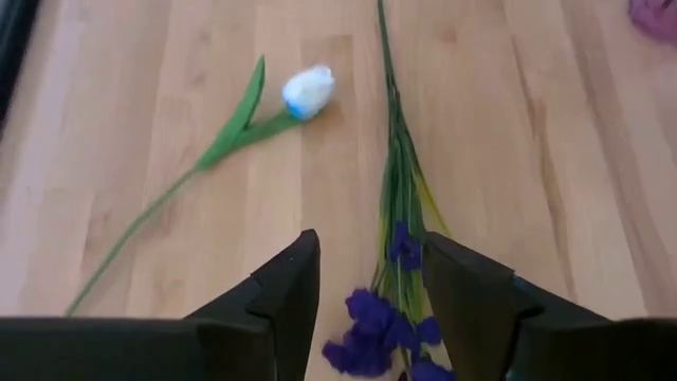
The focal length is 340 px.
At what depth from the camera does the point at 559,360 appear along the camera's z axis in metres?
0.05

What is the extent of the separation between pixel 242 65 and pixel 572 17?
0.30m

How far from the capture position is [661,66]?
10.95 inches

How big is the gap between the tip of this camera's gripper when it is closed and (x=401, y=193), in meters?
0.16

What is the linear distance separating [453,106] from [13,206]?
0.40 metres

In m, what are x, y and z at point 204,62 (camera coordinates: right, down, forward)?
(-0.134, -0.129, 0.333)

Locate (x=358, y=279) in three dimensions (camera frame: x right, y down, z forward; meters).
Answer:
(0.012, 0.063, 0.254)

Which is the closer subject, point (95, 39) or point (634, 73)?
point (634, 73)

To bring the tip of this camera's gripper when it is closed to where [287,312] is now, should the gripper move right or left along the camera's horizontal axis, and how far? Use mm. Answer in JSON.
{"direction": "left", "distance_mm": 21}

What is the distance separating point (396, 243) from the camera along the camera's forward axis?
25.5 cm

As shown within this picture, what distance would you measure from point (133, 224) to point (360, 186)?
0.638ft

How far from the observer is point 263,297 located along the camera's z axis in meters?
0.07

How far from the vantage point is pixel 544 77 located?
0.29 metres

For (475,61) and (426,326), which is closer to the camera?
(426,326)

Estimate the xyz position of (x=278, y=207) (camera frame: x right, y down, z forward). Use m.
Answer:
(-0.051, 0.011, 0.279)

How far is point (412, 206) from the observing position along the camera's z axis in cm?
26.3

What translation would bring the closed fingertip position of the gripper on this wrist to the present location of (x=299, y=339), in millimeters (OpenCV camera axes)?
(-20, 14, -31)

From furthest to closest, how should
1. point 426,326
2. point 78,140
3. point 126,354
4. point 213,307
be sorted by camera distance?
point 78,140, point 426,326, point 213,307, point 126,354

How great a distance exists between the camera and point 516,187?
0.858 ft

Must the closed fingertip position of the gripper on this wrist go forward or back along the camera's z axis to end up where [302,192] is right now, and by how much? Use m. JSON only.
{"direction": "forward", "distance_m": 0.171}

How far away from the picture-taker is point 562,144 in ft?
0.88

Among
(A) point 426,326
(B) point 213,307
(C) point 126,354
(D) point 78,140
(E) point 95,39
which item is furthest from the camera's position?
(E) point 95,39

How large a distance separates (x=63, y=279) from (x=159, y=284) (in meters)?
0.09

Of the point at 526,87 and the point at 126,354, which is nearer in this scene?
the point at 126,354

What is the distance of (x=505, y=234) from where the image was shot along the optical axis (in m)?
0.25

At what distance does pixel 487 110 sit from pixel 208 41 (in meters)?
0.27

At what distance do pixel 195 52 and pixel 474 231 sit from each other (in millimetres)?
309
